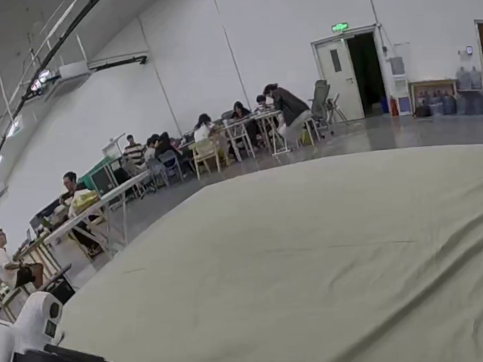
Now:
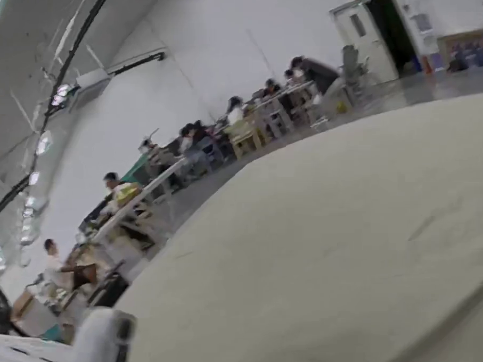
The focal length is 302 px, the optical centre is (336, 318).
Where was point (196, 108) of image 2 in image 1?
[165, 119]
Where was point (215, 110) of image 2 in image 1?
[184, 124]
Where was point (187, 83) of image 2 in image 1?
[162, 92]
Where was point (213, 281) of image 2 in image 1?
[154, 300]
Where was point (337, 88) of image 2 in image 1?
[304, 120]
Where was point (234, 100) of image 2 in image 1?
[203, 117]
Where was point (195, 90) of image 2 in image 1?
[168, 100]
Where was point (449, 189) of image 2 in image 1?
[374, 238]
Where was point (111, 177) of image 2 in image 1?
[70, 176]
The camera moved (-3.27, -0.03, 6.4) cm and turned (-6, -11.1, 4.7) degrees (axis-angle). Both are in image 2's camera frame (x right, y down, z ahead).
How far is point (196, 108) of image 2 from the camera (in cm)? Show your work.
Same point in image 1: (165, 119)
Lens distortion: too large to triangulate
Depth by eye ≈ 665.5 cm
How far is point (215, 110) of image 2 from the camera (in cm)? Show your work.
Same point in image 1: (184, 124)
Lens distortion: too large to triangulate
Depth by eye ≈ 665.5 cm
